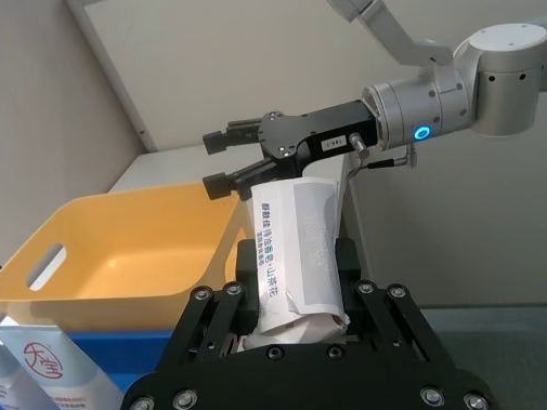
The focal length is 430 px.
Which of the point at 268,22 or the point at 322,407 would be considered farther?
the point at 268,22

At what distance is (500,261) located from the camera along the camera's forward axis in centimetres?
107.2

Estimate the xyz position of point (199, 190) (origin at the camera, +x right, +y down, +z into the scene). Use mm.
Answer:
(-91, -17, 529)

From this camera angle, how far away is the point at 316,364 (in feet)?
0.365

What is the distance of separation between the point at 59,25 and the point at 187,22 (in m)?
0.243

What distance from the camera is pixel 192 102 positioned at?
3.009 feet

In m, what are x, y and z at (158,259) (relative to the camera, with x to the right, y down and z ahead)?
(-0.167, 0.079, 0.621)

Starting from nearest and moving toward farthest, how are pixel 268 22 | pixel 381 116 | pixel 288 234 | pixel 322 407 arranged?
pixel 322 407
pixel 288 234
pixel 381 116
pixel 268 22

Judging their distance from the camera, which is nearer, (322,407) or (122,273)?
(322,407)

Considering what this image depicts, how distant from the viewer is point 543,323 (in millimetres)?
1230

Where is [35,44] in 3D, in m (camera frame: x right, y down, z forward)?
(-0.422, -0.284, 0.755)

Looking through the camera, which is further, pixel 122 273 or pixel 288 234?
pixel 122 273

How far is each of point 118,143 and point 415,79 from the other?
2.573 feet

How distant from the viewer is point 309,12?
2.505 feet

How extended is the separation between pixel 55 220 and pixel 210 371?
552 millimetres

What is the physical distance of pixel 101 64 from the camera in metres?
0.901

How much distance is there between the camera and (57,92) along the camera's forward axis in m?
0.805

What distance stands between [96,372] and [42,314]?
0.166 meters

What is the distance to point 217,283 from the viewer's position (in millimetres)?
447

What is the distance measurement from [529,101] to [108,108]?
0.840 m

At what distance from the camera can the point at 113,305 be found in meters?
0.447

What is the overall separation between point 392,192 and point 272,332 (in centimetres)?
88.9

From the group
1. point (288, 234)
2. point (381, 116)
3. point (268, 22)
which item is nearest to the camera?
point (288, 234)
